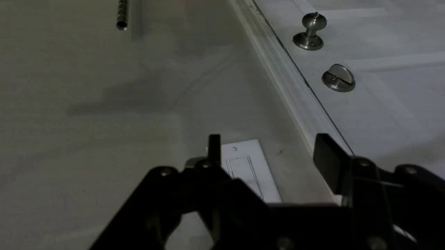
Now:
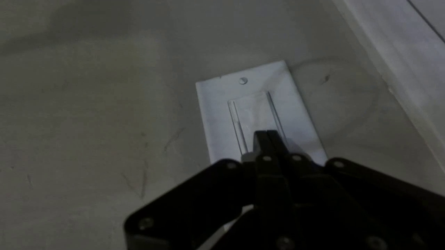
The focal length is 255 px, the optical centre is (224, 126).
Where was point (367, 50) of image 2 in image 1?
[302, 138]
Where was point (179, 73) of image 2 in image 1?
[195, 140]
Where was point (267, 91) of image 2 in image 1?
[248, 156]
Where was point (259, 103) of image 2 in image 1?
[243, 162]
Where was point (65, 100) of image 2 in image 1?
[120, 150]
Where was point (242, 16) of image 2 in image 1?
[233, 109]
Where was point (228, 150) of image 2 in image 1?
hidden
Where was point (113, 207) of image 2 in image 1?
hidden
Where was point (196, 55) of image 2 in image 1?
[206, 130]
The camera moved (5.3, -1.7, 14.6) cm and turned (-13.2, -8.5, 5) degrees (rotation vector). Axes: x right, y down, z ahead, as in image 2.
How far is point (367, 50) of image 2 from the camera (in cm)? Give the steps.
Same point in image 1: (302, 138)
Lens distortion: small
Without the rotation = (302, 138) rotated by (13.2, 8.5, -5) degrees = (346, 68)
Shift in x = 346 - 367 = -21 px
Pixels from centre = 346 - 224 = 122 px
Depth = (focal length * move right - pixels from centre * move ahead) / shift = (255 * 5.3 - 122 * 14.6) / (-21) = (1351.5 - 1781.2) / (-21) = -429.7 / (-21) = 20.5 cm
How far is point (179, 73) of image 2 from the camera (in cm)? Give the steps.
Same point in image 1: (195, 140)
Lens distortion: small
Without the rotation = (195, 140) rotated by (13.2, 8.5, -5) degrees = (232, 82)
Shift in x = 232 - 179 = 53 px
Pixels from centre = 232 - 224 = 8 px
Depth = (focal length * move right - pixels from centre * move ahead) / shift = (255 * 5.3 - 8 * 14.6) / 53 = (1351.5 - 116.8) / 53 = 1234.7 / 53 = 23.3 cm
